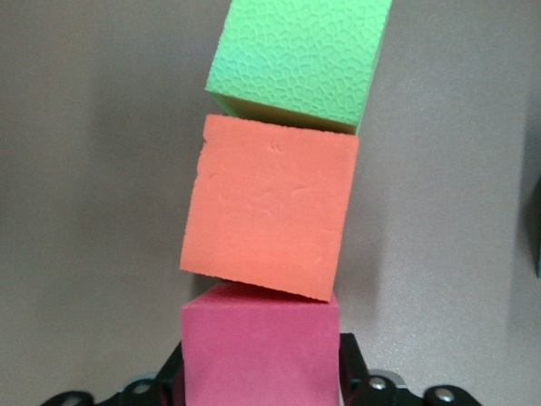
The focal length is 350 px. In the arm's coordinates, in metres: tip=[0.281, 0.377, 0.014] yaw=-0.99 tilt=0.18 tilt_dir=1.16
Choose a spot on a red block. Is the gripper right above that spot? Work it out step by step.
Red block: pixel (261, 363)
Going straight down, the gripper lands at: (269, 347)
Offset right in the image ~ 0.003 m
Offset up in the image ~ 0.006 m (as if seen from straight overhead; perspective puts the point's pixel below the landing spot)
Image right, in the arm's axes = (cos(yaw), sin(yaw)) = (cos(-0.99), sin(-0.99)) = (0.549, -0.836)
Image up, in the arm's axes = (-sin(yaw), cos(yaw)) = (0.836, 0.549)
Move = offset right * image right + offset up * image up = 0.003 * (0.549, -0.836) + 0.006 * (0.836, 0.549) = (0.007, 0.001) m
New position = tip + move = (0.281, 0.377) + (0.007, 0.001) = (0.288, 0.378) m
Distance to move = sqrt(0.007**2 + 0.001**2) = 0.007 m
Lined up (within 0.02 m)? 0.007 < 0.02, so yes
